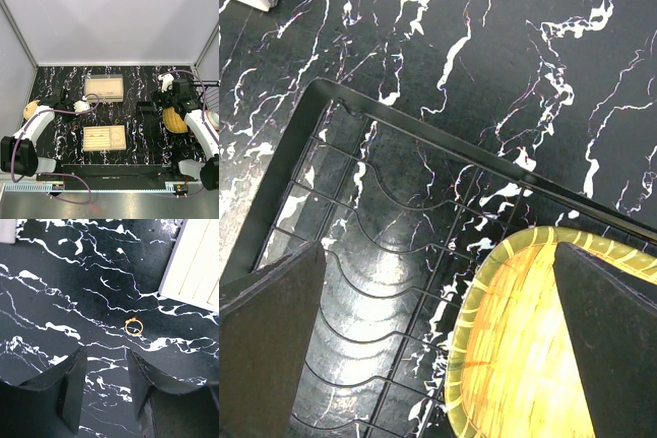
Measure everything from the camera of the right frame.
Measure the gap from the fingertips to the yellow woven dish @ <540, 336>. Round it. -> Approximately 7 in
